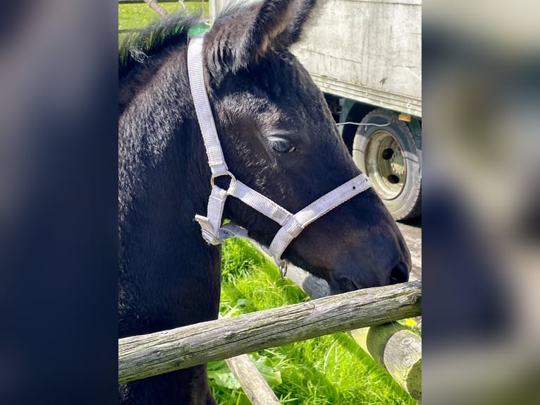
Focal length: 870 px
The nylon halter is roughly 238 mm across.
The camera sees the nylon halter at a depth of 1202 mm.
